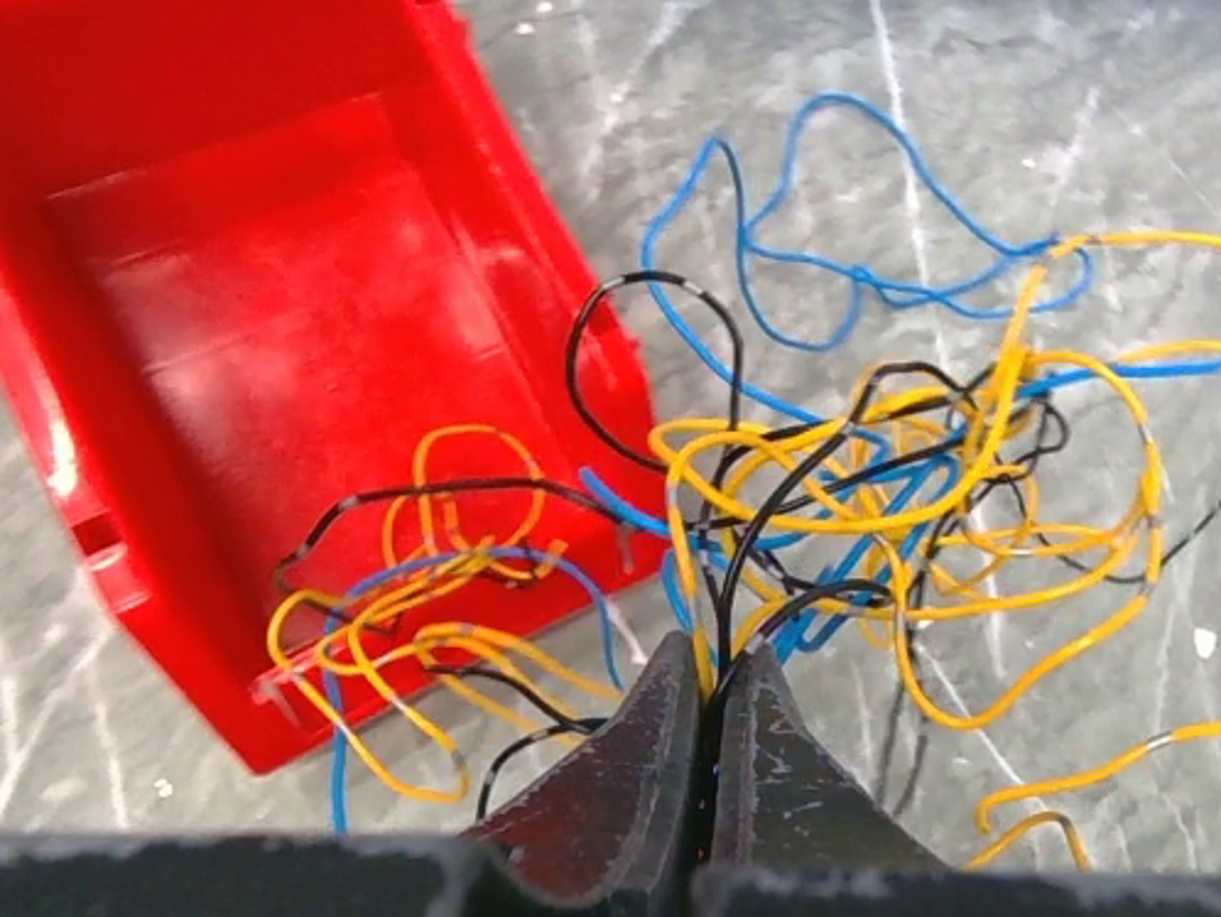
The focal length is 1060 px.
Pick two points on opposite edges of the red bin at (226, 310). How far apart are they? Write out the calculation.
Physical size ≈ 11.9 cm
Edge pixels: (9, 401), (520, 145)
Apparent size = √((520 - 9)² + (401 - 145)²) = 572 px
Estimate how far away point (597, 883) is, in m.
0.068
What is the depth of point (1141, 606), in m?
0.364
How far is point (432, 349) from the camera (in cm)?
30.9
